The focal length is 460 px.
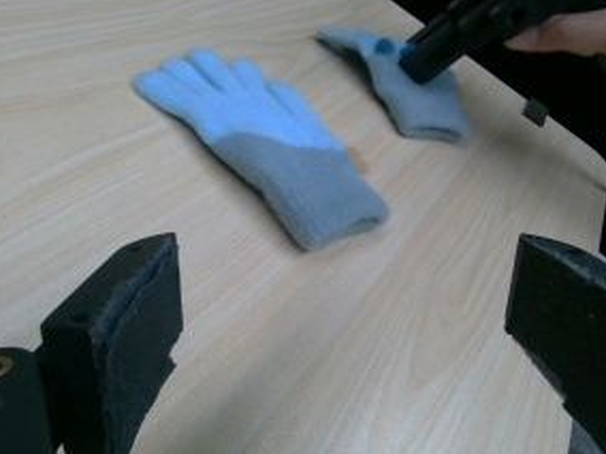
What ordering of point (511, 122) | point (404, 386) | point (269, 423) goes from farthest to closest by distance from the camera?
point (511, 122) > point (404, 386) > point (269, 423)

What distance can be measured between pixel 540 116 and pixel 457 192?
0.198 m

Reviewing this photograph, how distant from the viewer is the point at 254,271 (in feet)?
0.606

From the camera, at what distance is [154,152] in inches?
8.00

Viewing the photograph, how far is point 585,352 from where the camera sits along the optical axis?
7.8 centimetres

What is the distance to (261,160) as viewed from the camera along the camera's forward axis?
0.666 ft

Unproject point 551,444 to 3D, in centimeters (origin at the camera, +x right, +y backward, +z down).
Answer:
(10.3, -18.8, 9.0)

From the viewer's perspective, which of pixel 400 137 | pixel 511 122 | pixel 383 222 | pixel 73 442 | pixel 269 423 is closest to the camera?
pixel 73 442

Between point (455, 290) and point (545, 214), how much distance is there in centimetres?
13.0

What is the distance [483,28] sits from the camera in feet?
0.906

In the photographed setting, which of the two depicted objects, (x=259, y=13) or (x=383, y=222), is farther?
(x=259, y=13)

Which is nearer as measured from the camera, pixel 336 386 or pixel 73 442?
pixel 73 442

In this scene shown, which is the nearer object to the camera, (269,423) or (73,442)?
(73,442)

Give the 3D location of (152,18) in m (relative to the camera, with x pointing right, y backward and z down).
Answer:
(-0.087, -0.270, -0.121)

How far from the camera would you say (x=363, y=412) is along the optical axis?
164 mm

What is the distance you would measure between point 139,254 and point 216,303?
0.282ft

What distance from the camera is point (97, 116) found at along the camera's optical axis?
20.3cm

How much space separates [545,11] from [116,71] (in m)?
0.232

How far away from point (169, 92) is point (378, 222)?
118 millimetres

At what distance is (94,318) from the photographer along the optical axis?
0.065 meters

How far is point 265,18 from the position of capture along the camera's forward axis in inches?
12.87

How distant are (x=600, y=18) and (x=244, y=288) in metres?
0.259

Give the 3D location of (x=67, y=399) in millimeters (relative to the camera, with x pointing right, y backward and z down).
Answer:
(-34, -66, 25)
